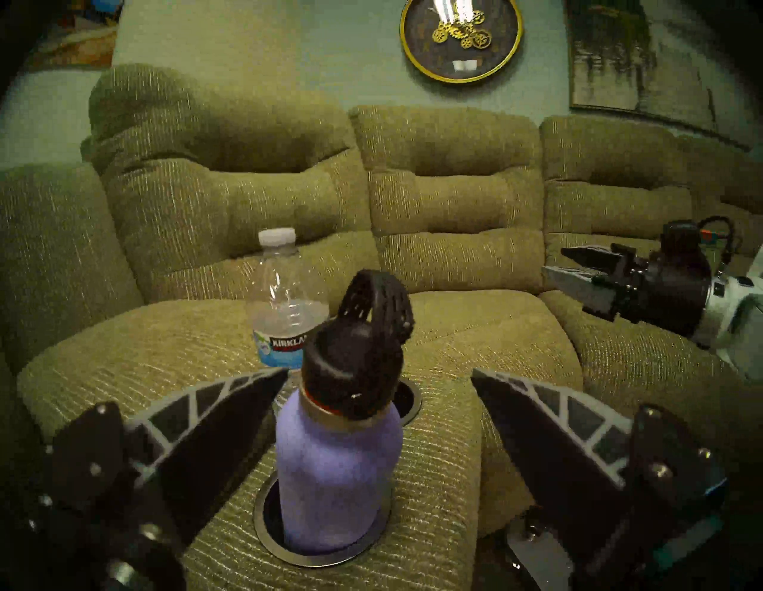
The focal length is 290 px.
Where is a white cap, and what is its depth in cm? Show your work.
Pixel: (276, 236)
Edge pixels: (259, 239), (295, 235)
Apparent size = sqrt((295 - 259)^2 + (239 - 235)^2) = 36 px
Physical size: about 2.7 cm
Distance = focal length * physical size / apparent size = 290 * 2.7 / 36 = 21.8 cm
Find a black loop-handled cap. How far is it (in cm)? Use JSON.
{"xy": [343, 390], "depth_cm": 11.1}
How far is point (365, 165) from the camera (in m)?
0.931
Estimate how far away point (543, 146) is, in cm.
101.2
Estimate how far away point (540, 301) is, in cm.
84.8
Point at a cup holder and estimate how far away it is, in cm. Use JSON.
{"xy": [268, 524], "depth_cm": 19.1}
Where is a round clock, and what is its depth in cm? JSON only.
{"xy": [459, 42], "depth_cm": 122.0}
